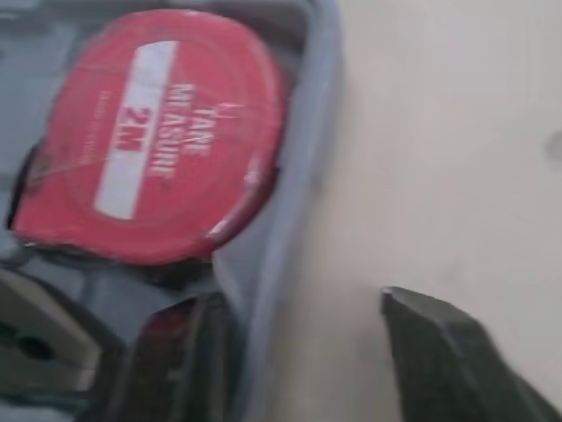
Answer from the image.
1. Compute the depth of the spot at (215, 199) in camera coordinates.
10.3 cm
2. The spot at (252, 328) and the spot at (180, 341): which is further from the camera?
the spot at (252, 328)
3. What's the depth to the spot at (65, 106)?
12.3 cm
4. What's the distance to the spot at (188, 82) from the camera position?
11.4 cm
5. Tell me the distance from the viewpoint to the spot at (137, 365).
6.6 cm
